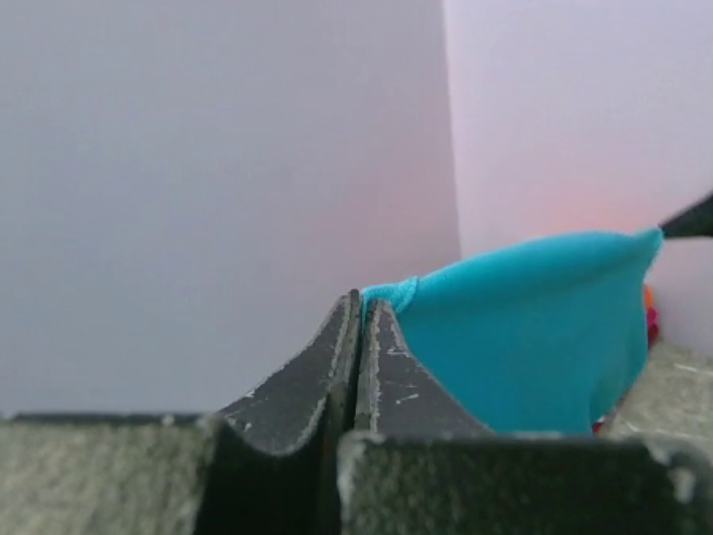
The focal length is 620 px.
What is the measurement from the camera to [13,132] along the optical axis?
50.0 centimetres

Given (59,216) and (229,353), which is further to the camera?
(229,353)

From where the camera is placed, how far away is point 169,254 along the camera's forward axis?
0.644m

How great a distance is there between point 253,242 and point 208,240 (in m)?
0.065

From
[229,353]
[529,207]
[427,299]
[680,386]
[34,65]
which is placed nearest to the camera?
[427,299]

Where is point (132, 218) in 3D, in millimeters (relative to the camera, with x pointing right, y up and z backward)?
(-211, 47, -599)

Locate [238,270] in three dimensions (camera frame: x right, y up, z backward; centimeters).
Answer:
(-13.4, -0.3, -72.3)

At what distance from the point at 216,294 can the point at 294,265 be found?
4.73 inches

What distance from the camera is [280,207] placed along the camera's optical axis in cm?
74.5

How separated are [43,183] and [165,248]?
14.0cm

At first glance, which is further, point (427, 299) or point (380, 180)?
point (380, 180)

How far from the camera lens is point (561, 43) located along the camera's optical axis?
2.648ft

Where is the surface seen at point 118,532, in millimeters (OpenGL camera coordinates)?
(-12, -13, -31)

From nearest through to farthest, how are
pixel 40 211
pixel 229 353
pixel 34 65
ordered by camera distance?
1. pixel 34 65
2. pixel 40 211
3. pixel 229 353

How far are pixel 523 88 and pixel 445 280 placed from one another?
30.82 inches

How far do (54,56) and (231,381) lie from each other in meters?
0.408

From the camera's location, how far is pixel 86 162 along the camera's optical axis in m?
0.552

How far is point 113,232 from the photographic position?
589mm

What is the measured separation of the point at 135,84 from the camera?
0.567 meters

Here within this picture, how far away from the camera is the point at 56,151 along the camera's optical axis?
0.529 m

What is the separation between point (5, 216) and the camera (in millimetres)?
512

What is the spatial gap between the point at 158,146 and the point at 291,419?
0.567m

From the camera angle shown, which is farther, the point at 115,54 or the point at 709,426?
the point at 709,426
